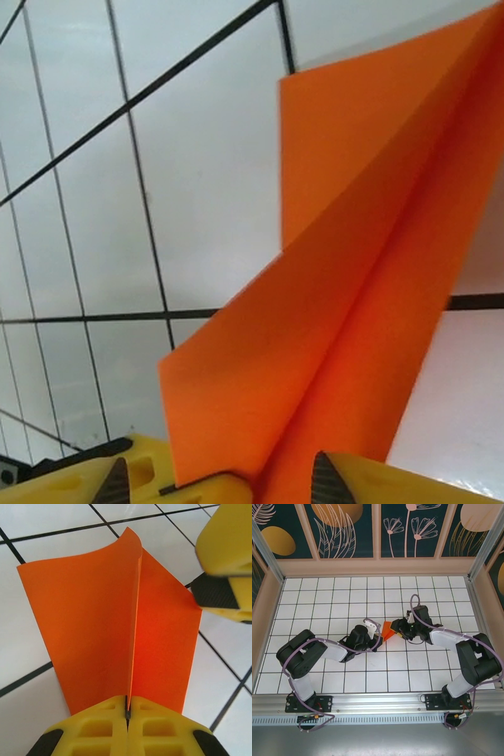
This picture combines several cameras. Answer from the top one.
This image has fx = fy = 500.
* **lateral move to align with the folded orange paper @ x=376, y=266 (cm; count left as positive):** -4.3
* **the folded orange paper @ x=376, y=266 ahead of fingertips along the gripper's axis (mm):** 57
